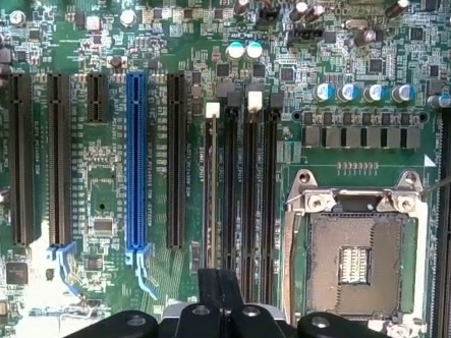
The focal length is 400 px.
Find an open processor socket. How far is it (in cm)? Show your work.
Pixel: (360, 255)
Edge pixels: (285, 254), (426, 256)
Apparent size = sqrt((426 - 285)^2 + (256 - 254)^2) = 141 px
Actual size ≈ 7.6 cm
Depth = focal length * actual size / apparent size = 400 * 7.6 / 141 = 21.6 cm
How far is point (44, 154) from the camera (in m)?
0.215
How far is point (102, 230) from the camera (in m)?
0.216
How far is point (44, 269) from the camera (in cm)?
21.8
